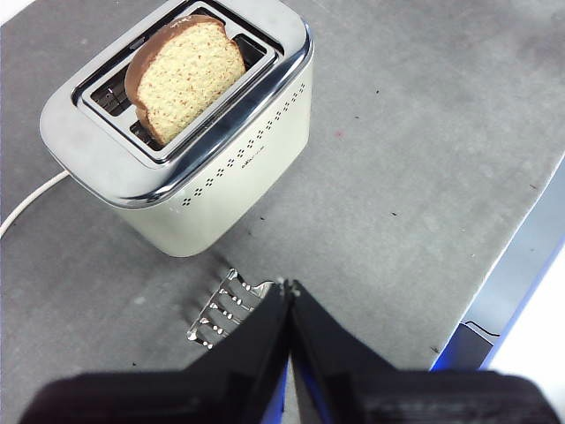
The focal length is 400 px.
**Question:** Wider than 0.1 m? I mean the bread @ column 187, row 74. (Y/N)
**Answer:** N

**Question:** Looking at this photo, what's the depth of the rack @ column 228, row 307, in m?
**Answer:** 0.467 m

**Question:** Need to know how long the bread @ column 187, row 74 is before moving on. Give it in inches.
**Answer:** 4.1 in

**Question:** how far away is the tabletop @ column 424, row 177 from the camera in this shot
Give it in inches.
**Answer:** 20.7 in

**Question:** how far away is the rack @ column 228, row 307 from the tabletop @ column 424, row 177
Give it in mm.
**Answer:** 299 mm

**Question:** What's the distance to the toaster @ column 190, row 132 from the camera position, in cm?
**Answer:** 34.5 cm

